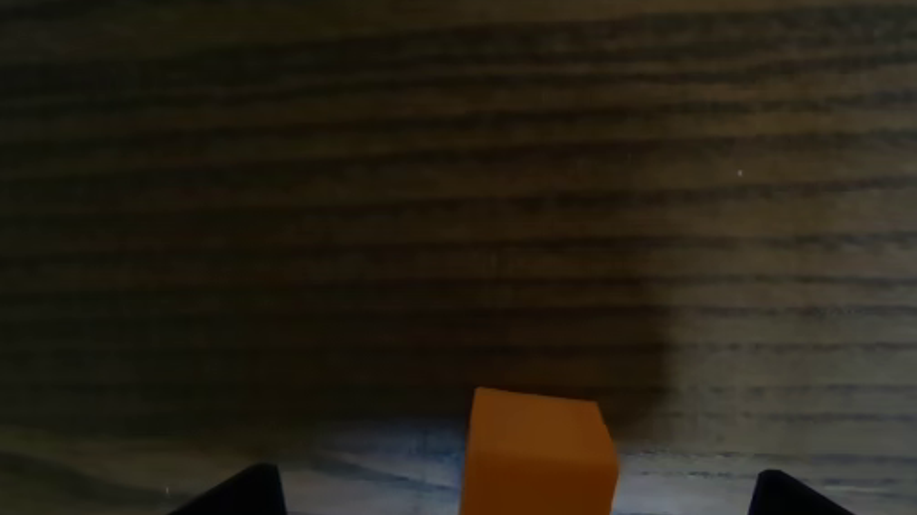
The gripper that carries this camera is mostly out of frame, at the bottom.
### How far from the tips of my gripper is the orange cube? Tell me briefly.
About 0.4 cm.

